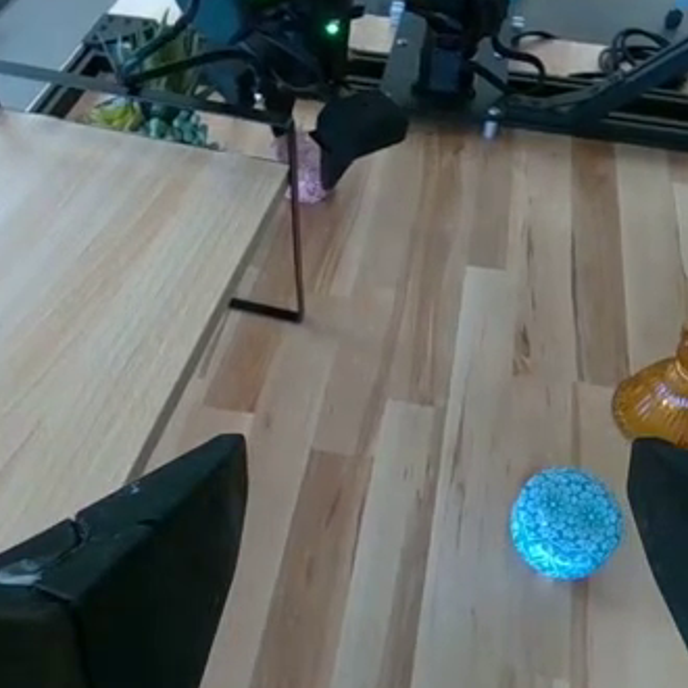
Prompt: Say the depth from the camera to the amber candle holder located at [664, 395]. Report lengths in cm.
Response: roughly 46.4 cm

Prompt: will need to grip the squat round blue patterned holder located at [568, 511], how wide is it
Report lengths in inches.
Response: roughly 2.5 in

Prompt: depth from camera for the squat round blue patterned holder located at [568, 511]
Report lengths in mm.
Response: roughly 401 mm

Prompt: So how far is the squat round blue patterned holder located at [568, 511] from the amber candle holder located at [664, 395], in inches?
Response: roughly 4.9 in

